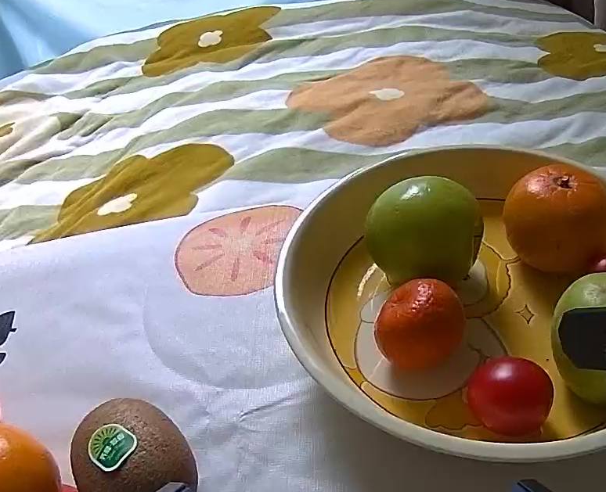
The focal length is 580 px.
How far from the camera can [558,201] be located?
0.848 feet

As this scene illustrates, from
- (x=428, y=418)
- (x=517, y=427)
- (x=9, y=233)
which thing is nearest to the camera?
(x=517, y=427)

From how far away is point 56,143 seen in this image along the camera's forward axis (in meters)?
0.953

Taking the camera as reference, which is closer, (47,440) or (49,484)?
(49,484)

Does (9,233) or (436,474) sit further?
(9,233)

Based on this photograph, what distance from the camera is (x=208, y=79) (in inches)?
39.47

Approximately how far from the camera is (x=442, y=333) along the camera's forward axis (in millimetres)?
229

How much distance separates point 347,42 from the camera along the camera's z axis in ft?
3.355

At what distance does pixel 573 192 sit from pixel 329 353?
0.457ft

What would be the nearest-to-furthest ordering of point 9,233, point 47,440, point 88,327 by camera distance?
point 47,440 → point 88,327 → point 9,233

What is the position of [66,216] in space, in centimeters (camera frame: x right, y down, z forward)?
(-33.1, -5.2, 77.4)

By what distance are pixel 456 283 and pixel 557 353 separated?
67 millimetres

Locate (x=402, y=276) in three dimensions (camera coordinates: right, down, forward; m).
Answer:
(0.046, 0.014, 0.266)

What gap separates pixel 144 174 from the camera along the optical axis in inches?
30.60

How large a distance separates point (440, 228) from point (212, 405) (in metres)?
0.130

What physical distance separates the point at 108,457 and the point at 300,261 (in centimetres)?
12.8

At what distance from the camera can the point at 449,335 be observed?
0.753 ft

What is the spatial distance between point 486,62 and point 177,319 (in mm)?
792

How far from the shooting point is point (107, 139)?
0.925 meters

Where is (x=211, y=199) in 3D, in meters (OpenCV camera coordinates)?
(-0.106, -0.055, 0.675)

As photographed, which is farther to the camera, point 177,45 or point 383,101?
point 177,45

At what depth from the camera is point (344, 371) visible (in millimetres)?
245

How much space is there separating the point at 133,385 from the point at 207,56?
3.048ft
